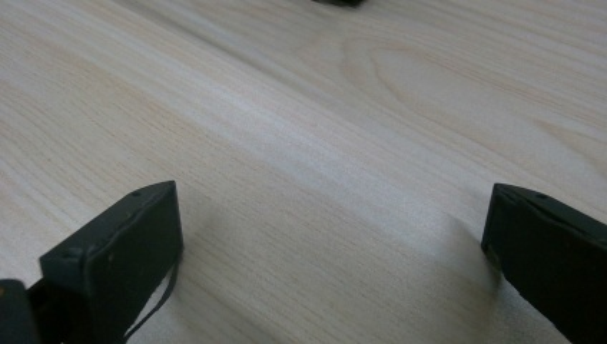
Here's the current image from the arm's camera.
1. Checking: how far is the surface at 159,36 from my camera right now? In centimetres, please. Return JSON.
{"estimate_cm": 14.1}
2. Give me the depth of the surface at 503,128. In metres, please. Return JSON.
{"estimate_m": 0.118}
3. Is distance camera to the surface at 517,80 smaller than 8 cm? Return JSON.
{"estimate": false}
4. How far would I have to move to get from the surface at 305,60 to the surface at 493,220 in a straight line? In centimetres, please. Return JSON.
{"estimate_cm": 9.4}
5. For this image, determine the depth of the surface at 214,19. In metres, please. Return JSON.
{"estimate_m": 0.146}
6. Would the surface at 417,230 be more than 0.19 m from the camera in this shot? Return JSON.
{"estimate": false}
